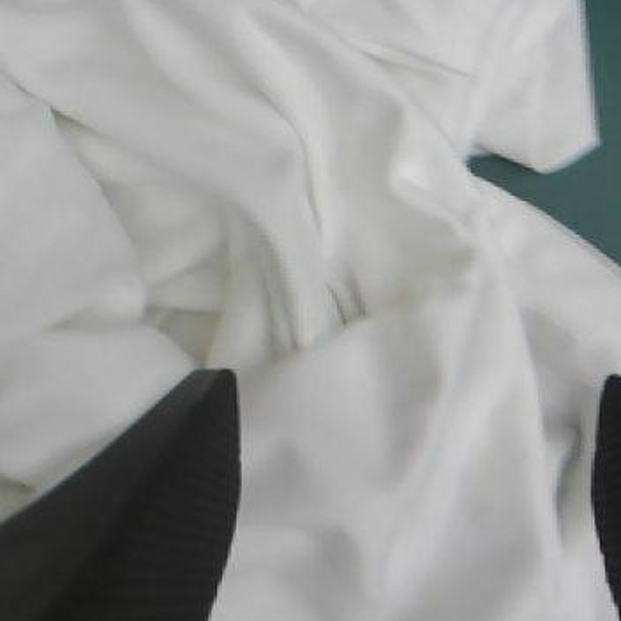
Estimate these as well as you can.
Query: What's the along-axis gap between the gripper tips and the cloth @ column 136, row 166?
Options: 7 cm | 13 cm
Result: 13 cm
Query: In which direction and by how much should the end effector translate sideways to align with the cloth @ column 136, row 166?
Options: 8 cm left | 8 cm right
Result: 8 cm left
